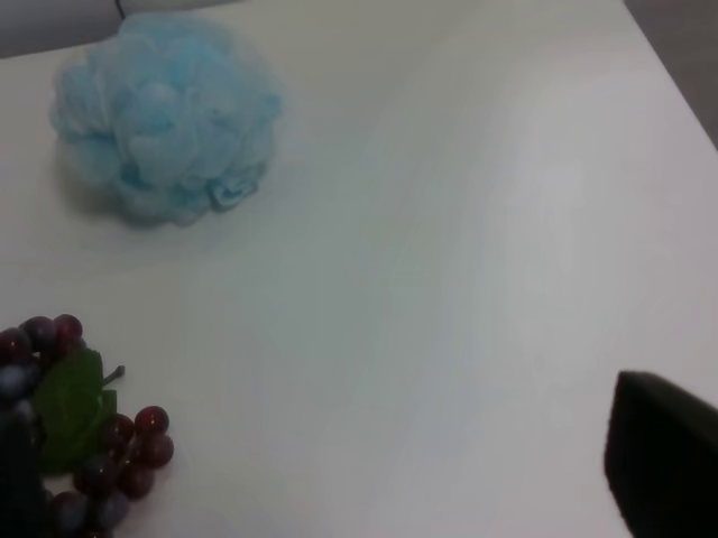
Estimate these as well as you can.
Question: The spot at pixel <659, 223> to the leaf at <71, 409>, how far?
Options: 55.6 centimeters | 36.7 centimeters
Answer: 36.7 centimeters

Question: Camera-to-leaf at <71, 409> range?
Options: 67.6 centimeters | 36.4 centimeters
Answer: 36.4 centimeters

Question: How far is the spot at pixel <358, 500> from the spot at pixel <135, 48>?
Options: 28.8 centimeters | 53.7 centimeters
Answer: 28.8 centimeters

